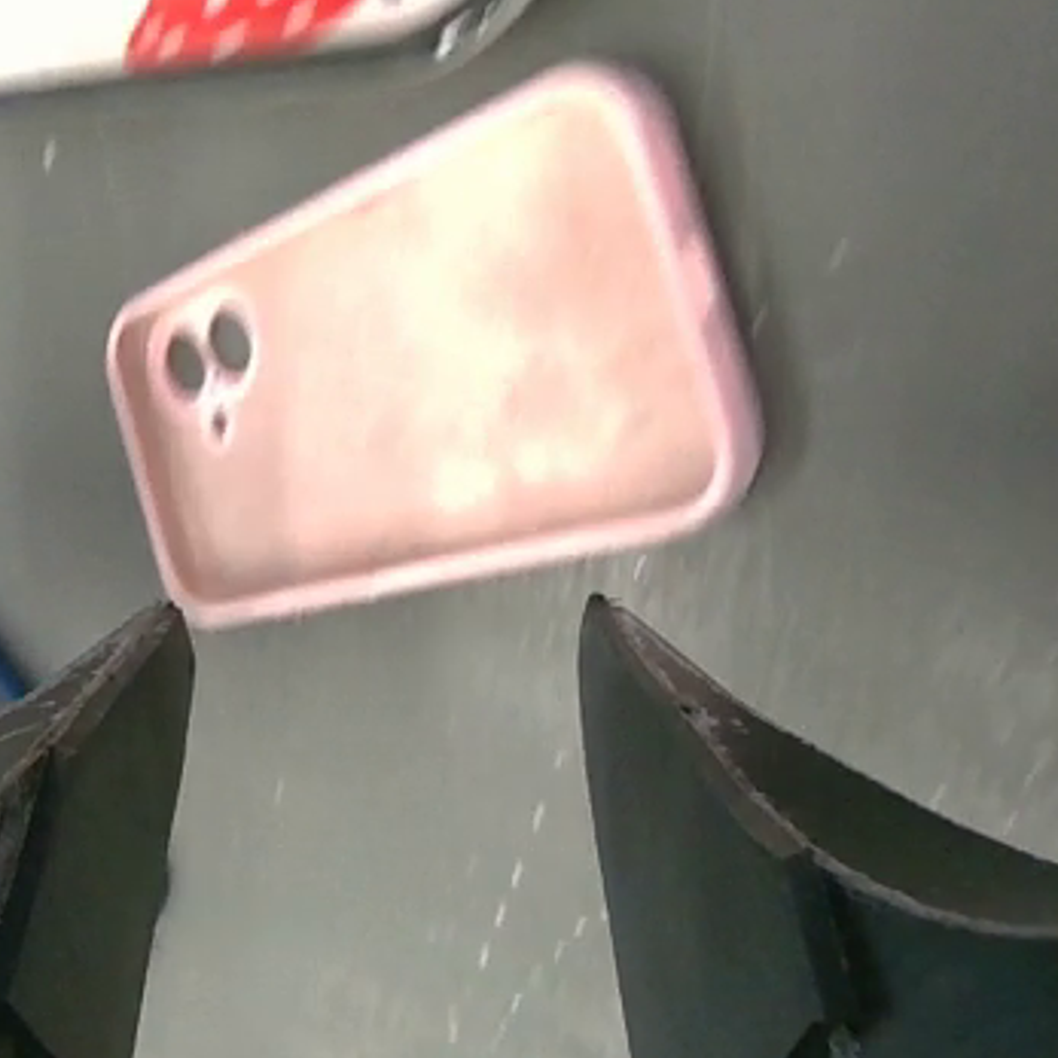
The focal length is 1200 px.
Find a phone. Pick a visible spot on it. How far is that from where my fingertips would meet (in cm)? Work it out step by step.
Where the fingertips would meet: at (384, 630), depth ≈ 14.9 cm
Phone: at (464, 367), depth ≈ 22.7 cm
Forward = object depth - fingertip depth = 22.7 - 14.9 = 7.8 cm
Right of the fingertips ≈ 1.3 cm
Down from the fingertips ≈ -3.9 cm
Total distance = √(forward² + right² + down²) = √(7.8² + 1.3² + (-3.9)²) = 8.8 cm
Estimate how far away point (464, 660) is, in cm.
23.9
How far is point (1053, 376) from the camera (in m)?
0.160
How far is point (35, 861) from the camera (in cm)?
8.7
